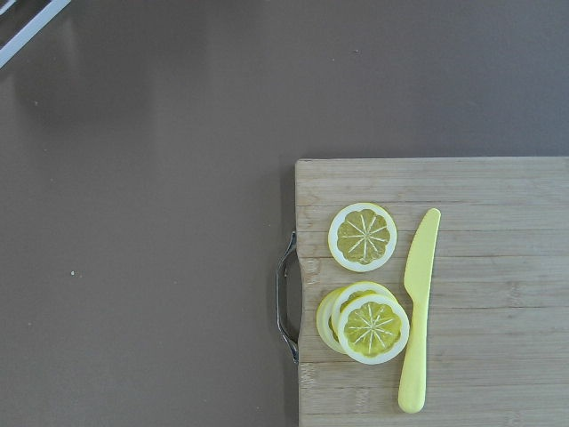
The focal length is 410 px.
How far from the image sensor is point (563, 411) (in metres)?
0.351

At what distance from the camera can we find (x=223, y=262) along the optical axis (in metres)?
0.361

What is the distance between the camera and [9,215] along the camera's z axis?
35.8cm

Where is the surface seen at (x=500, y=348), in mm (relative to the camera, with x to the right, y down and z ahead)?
(184, 113, 352)

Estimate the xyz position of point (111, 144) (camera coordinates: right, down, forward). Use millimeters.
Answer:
(-151, -62, 361)

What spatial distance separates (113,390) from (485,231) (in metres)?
0.349

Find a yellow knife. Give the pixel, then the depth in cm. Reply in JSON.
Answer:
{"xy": [418, 311], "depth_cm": 34.5}

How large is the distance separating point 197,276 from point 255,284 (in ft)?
0.167

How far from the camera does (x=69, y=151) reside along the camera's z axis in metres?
0.360

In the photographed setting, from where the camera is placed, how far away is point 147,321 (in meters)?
0.359

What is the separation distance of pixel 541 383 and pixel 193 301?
0.308m

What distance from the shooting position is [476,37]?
36.9 cm

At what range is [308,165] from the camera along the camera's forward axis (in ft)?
1.152

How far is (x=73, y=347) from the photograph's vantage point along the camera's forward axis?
1.172ft

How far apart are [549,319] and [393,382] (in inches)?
5.74
